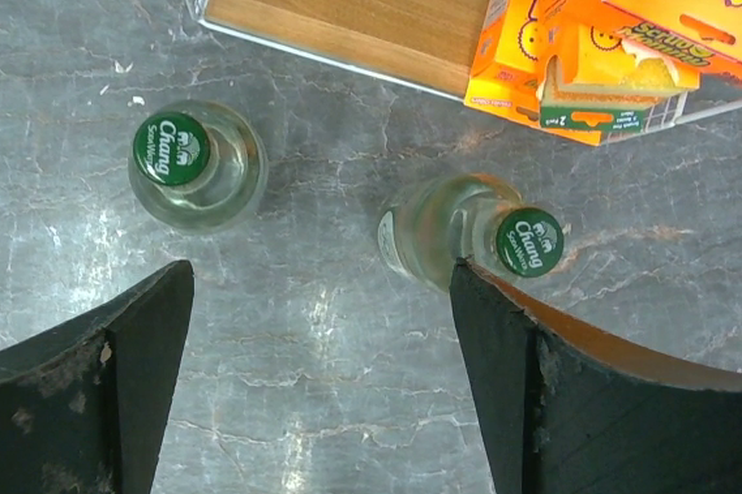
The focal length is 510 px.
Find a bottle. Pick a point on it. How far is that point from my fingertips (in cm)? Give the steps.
Where the fingertips would meet: pixel (319, 274), depth: about 14.9 cm
Bottle: pixel (197, 166), depth: about 18.1 cm
Forward = object depth - fingertip depth = 18.1 - 14.9 = 3.2 cm
Right of the fingertips: about -4.4 cm
Down from the fingertips: about -3.4 cm
Straight-line distance = sqrt(forward^2 + right^2 + down^2) = sqrt(3.2^2 + (-4.4)^2 + (-3.4)^2) = 6.4 cm
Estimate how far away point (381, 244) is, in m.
0.314
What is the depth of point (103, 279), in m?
0.338
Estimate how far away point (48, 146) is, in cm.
33.5
